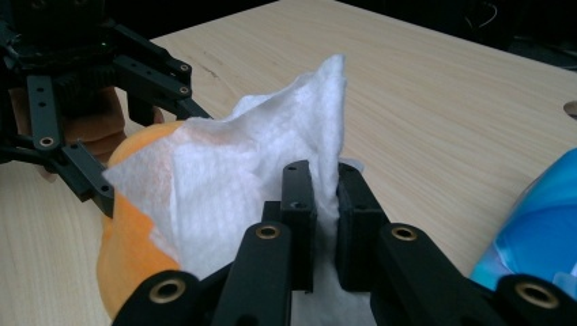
> Distance between pixel column 305, row 209 and the plush toy at column 127, row 245 please
[a] 68 mm
[b] 45 mm
[a]
> Give me the depth of the plush toy at column 127, row 245.
[a] 58 mm
[b] 102 mm
[b]
> How far from the camera would you say the wipe at column 259, row 177 is?
[a] 292 mm
[b] 118 mm
[c] 185 mm
[b]
> How far is pixel column 290, row 147 from where the picture was taken?
[a] 82 mm
[b] 122 mm
[b]
> Tell me the distance from the viewpoint to pixel column 305, row 209.
[a] 73 mm
[b] 274 mm
[c] 38 mm
[d] 142 mm
[a]
> Is pixel column 210, row 276 or is pixel column 285, row 21 the farther one from the camera?
[a] pixel column 285, row 21
[b] pixel column 210, row 276
[a]
> Find how much deeper pixel column 432, row 19 is than pixel column 155, row 181 in this image.
[a] 479 mm
[b] 955 mm
[c] 676 mm
[d] 1348 mm
[d]
